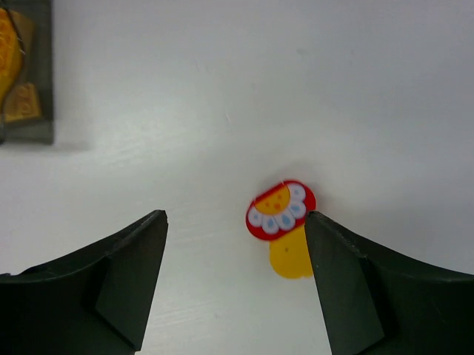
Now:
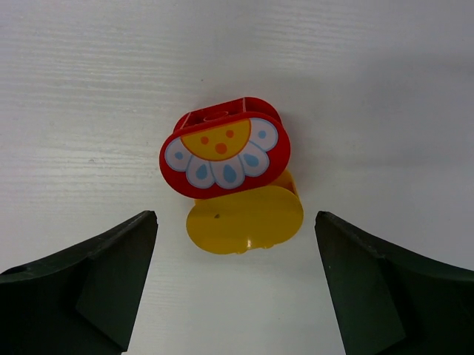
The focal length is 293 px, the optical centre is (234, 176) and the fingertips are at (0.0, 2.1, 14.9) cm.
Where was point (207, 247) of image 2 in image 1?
[284, 274]
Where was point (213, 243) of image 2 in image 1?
[289, 271]
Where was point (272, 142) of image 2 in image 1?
[303, 195]
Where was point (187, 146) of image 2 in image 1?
[258, 210]
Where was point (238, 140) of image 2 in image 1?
[285, 199]
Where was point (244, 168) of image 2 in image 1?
[293, 214]
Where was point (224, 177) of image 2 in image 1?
[283, 222]
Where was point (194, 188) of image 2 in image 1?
[268, 235]
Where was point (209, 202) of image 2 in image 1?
[279, 241]
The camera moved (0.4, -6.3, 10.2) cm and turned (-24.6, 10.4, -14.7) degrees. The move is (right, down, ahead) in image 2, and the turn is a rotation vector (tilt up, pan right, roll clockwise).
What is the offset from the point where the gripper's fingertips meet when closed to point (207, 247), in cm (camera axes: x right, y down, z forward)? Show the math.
In image 1: (284, 274)
Lens distortion: small
Corrected for the turn = (284, 274) rotated by (24.6, -10.4, 14.7) degrees = (220, 148)
Disparity in y = 148 - 247 = -99 px
Pixels from centre = 148 - 176 = -28 px
Depth = (focal length * move down - pixels from centre * move ahead) / disparity = (293 * (-6.3) - (-28) * 10.2) / (-99) = (-1845.9 - (-285.6)) / (-99) = -1560.3 / (-99) = 15.8 cm
Right of the camera = (x - centre x) * depth / focal length = (207 - 234) * 15.8 / 293 = -1.5 cm
Down from the camera = (y - centre y) * depth / focal length = (247 - 176) * 15.8 / 293 = 3.8 cm
From the fingertips = (right, down, depth) - fingertips = (-1.5, 3.8, 15.8) - (0.0, 2.1, 14.9) = (-1.5, 1.7, 0.9) cm
Between the fingers? no
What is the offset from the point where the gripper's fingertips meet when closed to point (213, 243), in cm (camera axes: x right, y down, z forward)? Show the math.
In image 1: (289, 271)
Lens distortion: small
Corrected for the turn = (289, 271) rotated by (24.6, -10.4, 14.7) degrees = (225, 146)
Disparity in y = 146 - 243 = -97 px
Pixels from centre = 146 - 176 = -30 px
Depth = (focal length * move down - pixels from centre * move ahead) / disparity = (293 * (-6.3) - (-30) * 10.2) / (-97) = (-1845.9 - (-306)) / (-97) = -1539.9 / (-97) = 15.9 cm
Right of the camera = (x - centre x) * depth / focal length = (213 - 234) * 15.9 / 293 = -1.1 cm
Down from the camera = (y - centre y) * depth / focal length = (243 - 176) * 15.9 / 293 = 3.6 cm
From the fingertips = (right, down, depth) - fingertips = (-1.1, 3.6, 15.9) - (0.0, 2.1, 14.9) = (-1.1, 1.5, 1.0) cm
Between the fingers? maybe
